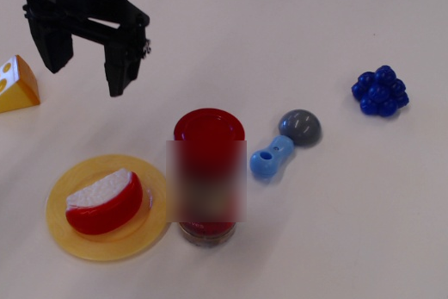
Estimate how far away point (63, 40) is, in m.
0.39
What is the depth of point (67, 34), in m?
0.40
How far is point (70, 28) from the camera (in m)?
0.36
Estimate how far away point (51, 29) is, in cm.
37.5
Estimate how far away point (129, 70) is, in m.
0.38
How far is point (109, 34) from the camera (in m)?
0.35
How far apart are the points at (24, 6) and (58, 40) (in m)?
0.03
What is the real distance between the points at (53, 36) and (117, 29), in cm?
6.2
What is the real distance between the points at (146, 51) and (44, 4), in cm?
8.1
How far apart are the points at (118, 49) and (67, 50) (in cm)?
7.8
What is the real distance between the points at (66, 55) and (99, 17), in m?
0.08
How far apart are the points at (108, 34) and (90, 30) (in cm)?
1.4
